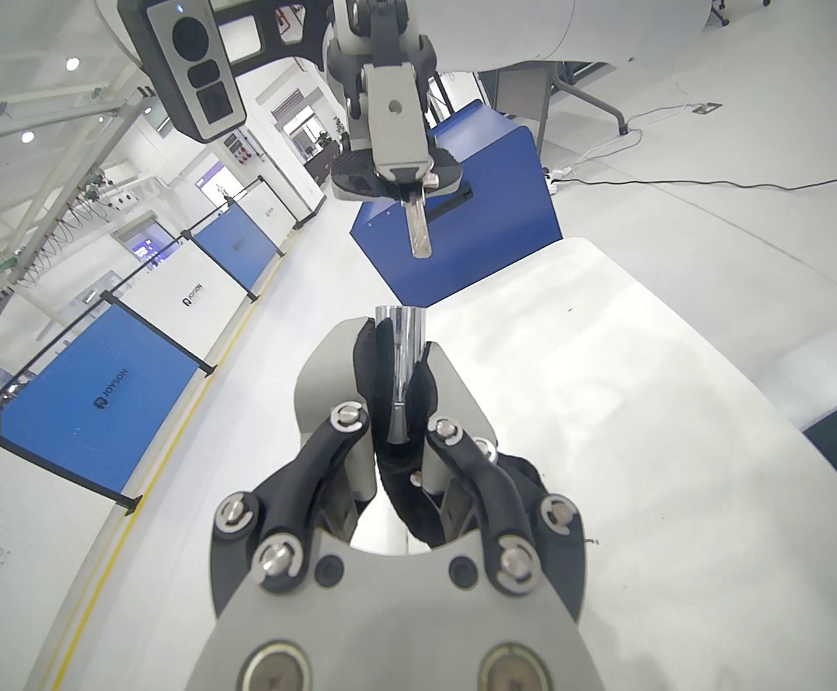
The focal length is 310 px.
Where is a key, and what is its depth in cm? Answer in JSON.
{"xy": [417, 226], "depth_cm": 12.9}
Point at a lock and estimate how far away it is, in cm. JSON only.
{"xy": [404, 366], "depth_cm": 11.1}
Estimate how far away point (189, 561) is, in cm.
151.3
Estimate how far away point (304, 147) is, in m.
5.97
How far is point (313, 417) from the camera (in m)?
0.09
